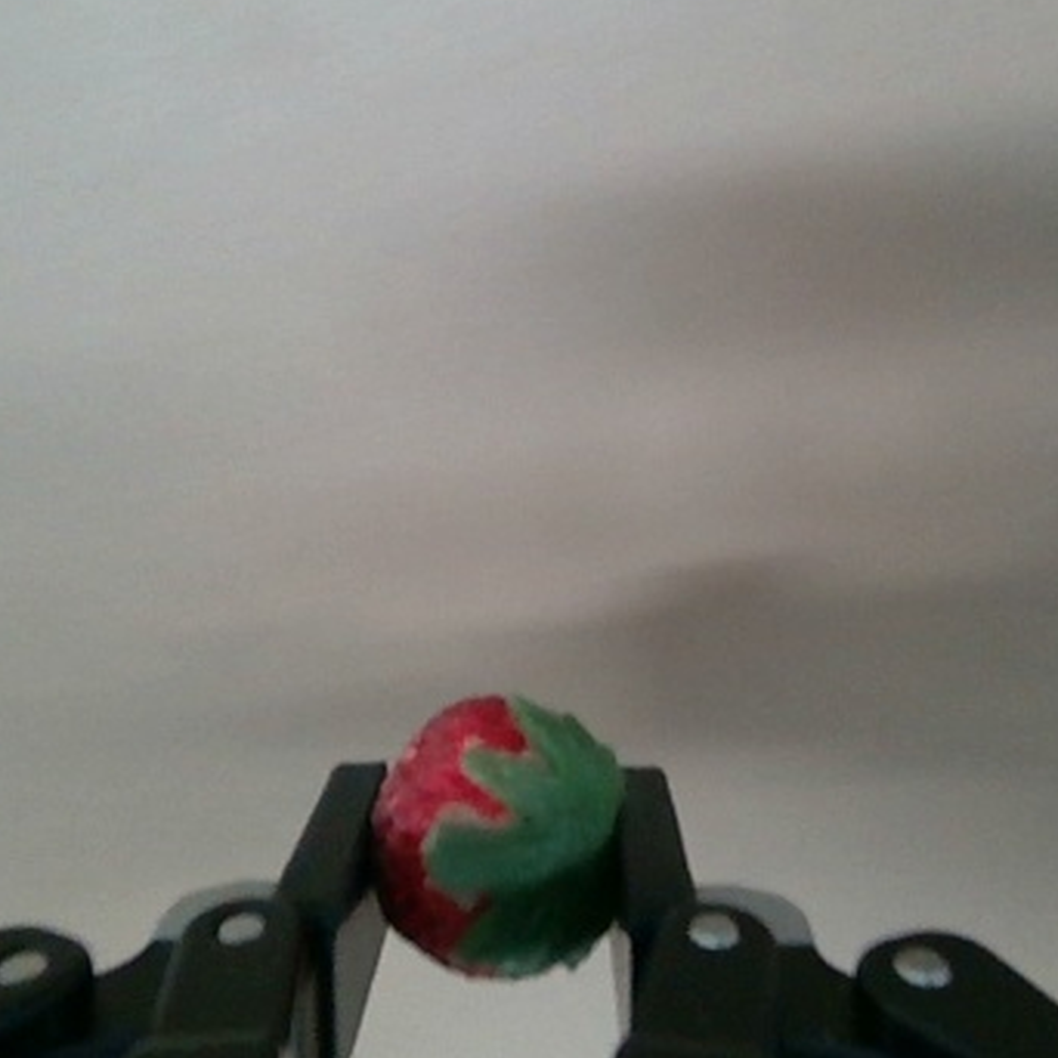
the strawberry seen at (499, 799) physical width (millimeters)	27
